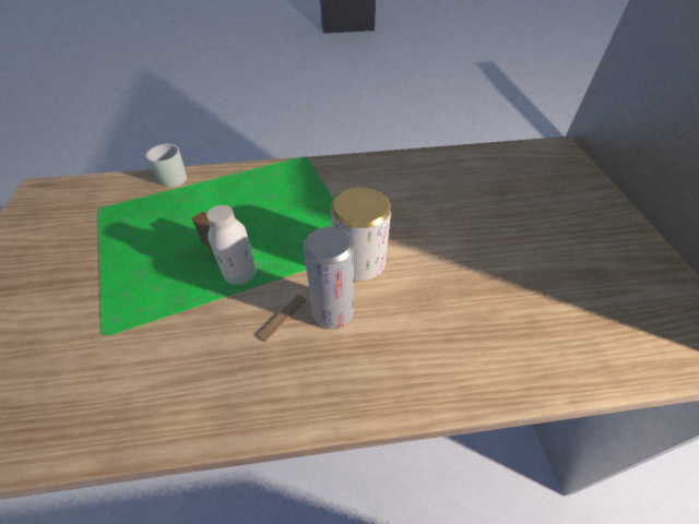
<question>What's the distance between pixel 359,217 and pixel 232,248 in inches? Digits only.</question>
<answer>6.4</answer>
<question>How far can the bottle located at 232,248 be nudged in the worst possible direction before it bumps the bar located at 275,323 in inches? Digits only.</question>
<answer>2.8</answer>
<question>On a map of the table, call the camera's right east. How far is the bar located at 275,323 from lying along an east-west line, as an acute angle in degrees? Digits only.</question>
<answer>54</answer>
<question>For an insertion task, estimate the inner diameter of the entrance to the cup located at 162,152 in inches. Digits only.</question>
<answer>1.9</answer>
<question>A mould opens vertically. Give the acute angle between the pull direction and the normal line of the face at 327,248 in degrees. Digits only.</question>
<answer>0</answer>
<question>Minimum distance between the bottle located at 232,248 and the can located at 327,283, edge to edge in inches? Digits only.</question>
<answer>4.0</answer>
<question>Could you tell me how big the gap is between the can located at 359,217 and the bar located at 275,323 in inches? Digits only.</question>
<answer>2.4</answer>
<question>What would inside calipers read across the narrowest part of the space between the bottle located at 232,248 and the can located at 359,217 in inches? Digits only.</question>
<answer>4.3</answer>
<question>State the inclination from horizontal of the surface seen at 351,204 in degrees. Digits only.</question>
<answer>0</answer>
